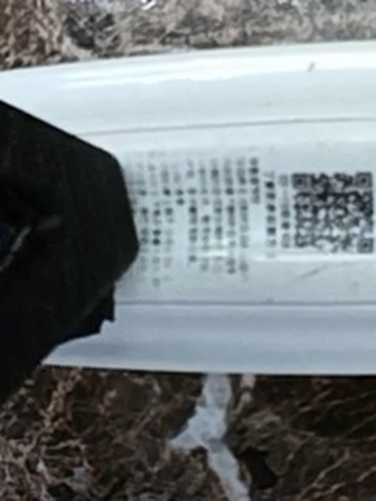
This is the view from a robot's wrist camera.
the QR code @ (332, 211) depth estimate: 84 millimeters.
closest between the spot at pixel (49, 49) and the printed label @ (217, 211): The printed label @ (217, 211).
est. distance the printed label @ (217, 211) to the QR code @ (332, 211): 15 millimeters.
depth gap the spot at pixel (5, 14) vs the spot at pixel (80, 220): 39 millimeters.
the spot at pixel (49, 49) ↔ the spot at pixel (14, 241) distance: 53 millimeters.
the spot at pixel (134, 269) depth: 90 millimeters.
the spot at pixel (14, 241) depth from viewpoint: 76 millimeters.
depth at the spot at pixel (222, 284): 88 millimeters.
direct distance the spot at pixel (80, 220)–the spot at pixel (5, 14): 61 millimeters.
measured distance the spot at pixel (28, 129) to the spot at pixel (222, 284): 33 millimeters.
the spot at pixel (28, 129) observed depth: 72 millimeters.
